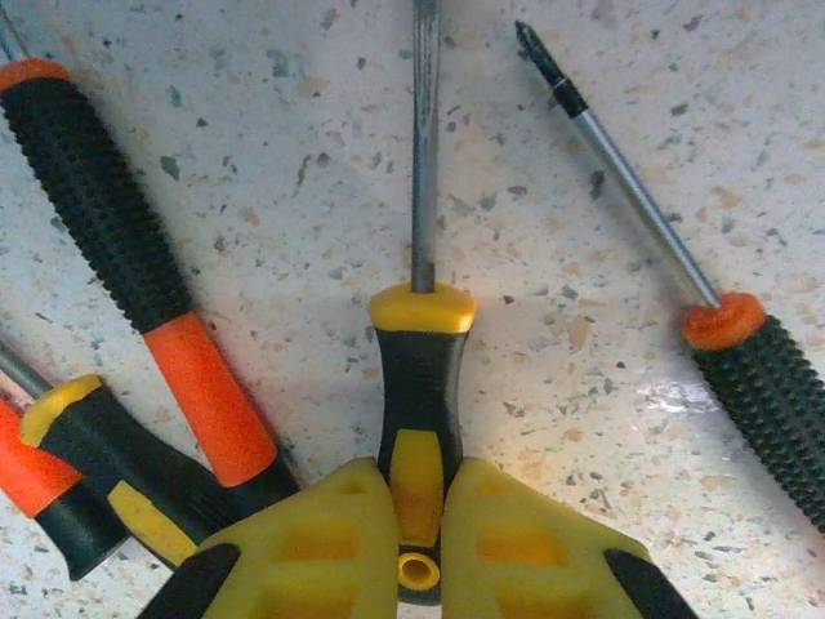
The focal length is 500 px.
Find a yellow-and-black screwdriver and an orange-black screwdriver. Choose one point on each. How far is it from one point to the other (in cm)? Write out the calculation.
Yellow-and-black screwdriver: pixel (422, 316), depth ≈ 7.9 cm
Orange-black screwdriver: pixel (72, 155), depth ≈ 8.0 cm
Difference across the image ≈ 6.2 cm
Depth difference = 8.0 − 7.9 = 0.1 cm
Distance = √(difference across the image² + depth difference²) = √(6.2² + 0.1²) = 6.2 cm
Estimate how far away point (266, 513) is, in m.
0.071
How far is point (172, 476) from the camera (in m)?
0.100
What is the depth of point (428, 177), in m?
0.081
